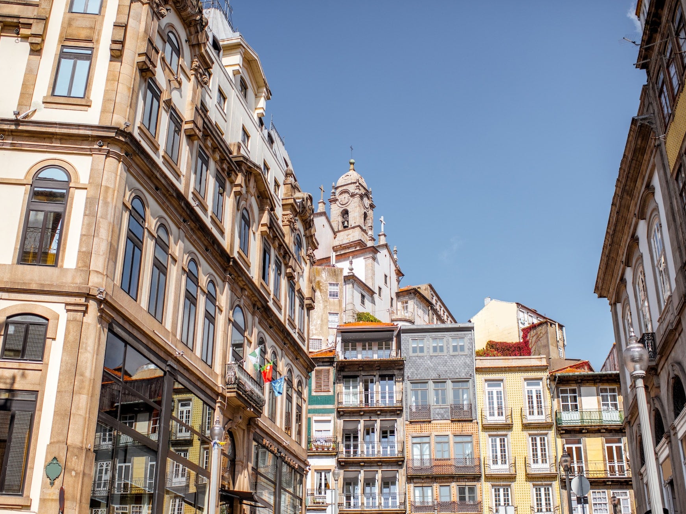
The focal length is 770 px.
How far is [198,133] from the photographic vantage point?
99.3 ft

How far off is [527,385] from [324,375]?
16.1m

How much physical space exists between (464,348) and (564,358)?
1815cm

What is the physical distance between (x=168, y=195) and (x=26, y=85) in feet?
19.3

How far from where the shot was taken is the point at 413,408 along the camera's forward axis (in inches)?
2397

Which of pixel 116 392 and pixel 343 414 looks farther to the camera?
pixel 343 414

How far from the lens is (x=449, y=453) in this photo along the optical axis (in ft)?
193

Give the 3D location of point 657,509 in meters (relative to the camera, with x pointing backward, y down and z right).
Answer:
(-13.97, 4.53, 5.64)

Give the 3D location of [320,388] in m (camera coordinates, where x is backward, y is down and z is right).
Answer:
(-62.57, 10.68, -1.79)

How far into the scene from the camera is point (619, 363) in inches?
1658

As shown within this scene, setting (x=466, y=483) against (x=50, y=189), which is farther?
(x=466, y=483)

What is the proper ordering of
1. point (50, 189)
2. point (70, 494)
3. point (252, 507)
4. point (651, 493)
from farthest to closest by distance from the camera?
point (252, 507)
point (50, 189)
point (70, 494)
point (651, 493)

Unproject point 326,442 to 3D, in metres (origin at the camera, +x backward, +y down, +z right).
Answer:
(-60.21, 14.44, -1.26)

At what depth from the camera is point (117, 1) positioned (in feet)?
89.1

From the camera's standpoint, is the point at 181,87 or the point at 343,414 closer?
the point at 181,87

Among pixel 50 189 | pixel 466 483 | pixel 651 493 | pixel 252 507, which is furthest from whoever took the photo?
pixel 466 483

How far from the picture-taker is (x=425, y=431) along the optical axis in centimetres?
5977

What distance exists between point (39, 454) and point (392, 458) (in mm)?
40982

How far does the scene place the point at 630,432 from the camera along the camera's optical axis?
127 feet

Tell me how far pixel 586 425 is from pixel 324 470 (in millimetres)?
19905

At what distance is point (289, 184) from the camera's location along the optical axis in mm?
43353

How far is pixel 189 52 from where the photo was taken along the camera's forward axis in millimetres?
31289

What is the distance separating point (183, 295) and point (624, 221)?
20.2m
